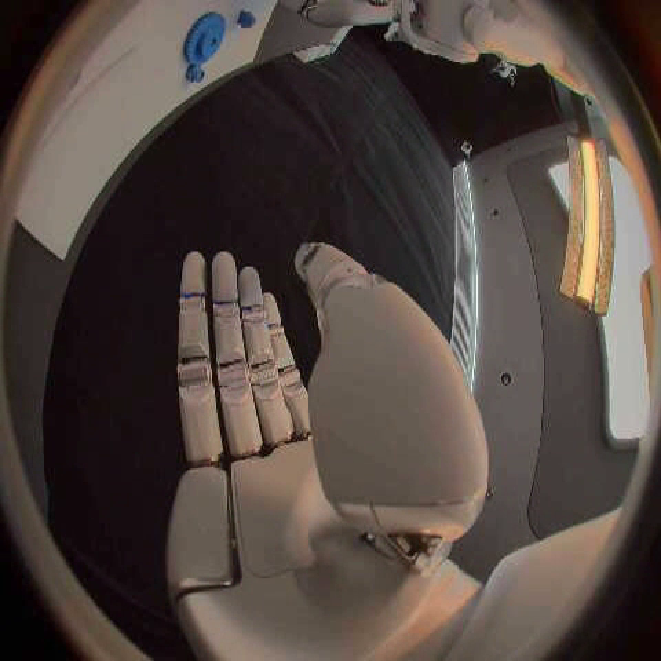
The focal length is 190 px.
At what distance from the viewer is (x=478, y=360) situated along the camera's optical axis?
111.9cm

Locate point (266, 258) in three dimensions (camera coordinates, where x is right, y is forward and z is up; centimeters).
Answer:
(-19.3, 56.5, 18.7)

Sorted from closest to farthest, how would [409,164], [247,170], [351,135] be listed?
[247,170], [351,135], [409,164]

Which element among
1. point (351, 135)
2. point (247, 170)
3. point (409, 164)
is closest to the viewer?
point (247, 170)

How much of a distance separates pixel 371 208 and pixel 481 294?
1.172 m

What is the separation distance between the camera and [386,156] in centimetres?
92.3

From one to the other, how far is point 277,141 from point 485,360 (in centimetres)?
166.8

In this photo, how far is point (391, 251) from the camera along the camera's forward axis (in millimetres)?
898

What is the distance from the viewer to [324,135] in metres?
0.682

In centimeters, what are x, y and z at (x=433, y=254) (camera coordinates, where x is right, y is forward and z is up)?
(75.7, 114.8, 43.5)

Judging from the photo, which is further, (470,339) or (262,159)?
(470,339)

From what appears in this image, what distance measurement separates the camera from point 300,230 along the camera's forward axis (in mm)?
634

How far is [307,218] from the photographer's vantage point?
649 millimetres

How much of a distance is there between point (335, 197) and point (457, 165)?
230.0cm

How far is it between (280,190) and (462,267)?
1597 mm

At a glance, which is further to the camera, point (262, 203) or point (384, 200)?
point (384, 200)

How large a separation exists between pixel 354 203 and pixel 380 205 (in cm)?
19.0

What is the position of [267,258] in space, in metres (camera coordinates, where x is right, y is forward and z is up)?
(-0.189, 0.568, 0.188)

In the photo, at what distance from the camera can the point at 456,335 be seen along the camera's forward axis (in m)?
1.265

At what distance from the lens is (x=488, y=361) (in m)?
1.086

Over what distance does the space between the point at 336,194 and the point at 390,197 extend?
1.304ft

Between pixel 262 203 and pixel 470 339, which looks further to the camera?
pixel 470 339

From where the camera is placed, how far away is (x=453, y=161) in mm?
1715
